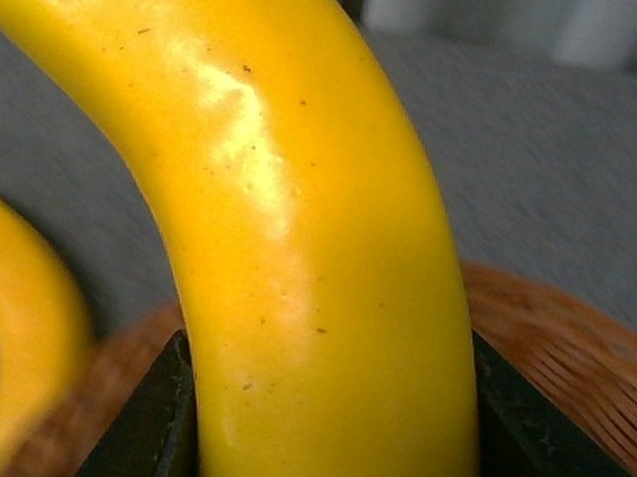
**Question:** distance from camera to the surface at <123, 321>, in inches? Leave out the unit.
**Answer:** 11.2

**Question:** Tell me the distance from the viewpoint to the surface at <73, 214>. (in inches) Leave out the unit.
**Answer:** 12.2

**Question:** What is the depth value of the surface at <269, 412>, in inches? Leave out the unit.
**Answer:** 2.9

**Question:** Estimate how far from the lens the surface at <617, 363> is. (in inches) Leave out the unit.
**Answer:** 8.8

**Question:** the depth at the surface at <392, 113>, in inches? Leave out the unit.
**Answer:** 3.3

**Question:** Taking 1.7 inches as the threshold, is the surface at <392, 365> beyond it from the camera? True or false?
**Answer:** true

